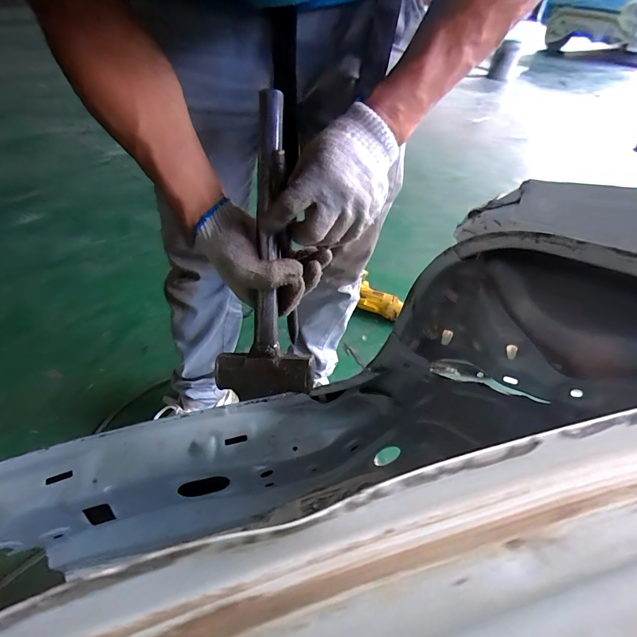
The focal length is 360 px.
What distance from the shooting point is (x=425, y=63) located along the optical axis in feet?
1.069

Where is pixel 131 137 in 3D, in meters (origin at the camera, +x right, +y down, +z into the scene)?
(-0.182, -0.177, 0.348)

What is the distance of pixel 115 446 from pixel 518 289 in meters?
0.497

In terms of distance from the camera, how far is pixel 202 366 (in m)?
0.747

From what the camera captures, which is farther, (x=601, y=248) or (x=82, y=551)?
(x=82, y=551)

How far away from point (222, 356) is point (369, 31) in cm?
41.4

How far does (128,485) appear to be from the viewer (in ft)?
1.429

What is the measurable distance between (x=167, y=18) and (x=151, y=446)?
0.517m

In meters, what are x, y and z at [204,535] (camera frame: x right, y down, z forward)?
(-0.188, 0.357, 0.588)

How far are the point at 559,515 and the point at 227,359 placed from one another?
0.350 metres

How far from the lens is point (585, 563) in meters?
0.062

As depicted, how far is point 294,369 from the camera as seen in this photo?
0.381 metres

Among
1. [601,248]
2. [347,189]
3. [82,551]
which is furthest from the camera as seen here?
[82,551]

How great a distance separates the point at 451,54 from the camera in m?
0.324

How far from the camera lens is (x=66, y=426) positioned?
0.826 m

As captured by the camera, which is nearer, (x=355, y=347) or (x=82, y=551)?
(x=82, y=551)

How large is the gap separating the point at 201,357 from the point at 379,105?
569 mm

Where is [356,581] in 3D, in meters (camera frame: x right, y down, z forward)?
(0.007, 0.049, 0.066)

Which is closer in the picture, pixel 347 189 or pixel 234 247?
pixel 347 189

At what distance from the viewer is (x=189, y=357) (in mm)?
719

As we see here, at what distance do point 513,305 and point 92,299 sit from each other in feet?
4.200

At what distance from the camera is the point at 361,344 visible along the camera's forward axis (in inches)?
41.46

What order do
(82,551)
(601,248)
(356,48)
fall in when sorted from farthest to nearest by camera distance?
(82,551) > (356,48) > (601,248)
